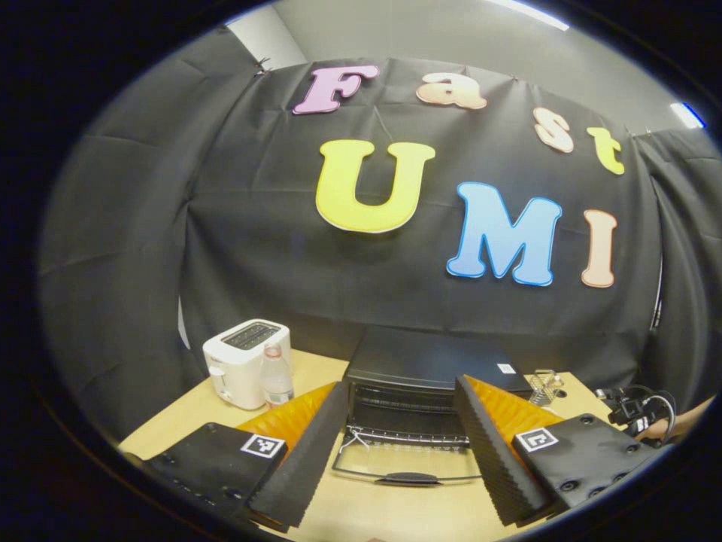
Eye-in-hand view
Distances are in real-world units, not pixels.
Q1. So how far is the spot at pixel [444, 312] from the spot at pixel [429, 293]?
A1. 8.1 centimetres

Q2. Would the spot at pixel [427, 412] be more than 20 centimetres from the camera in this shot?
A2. yep

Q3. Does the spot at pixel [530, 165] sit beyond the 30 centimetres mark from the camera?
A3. yep

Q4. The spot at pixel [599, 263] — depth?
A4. 51.8 centimetres

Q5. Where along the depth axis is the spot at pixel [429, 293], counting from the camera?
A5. 65.5 centimetres

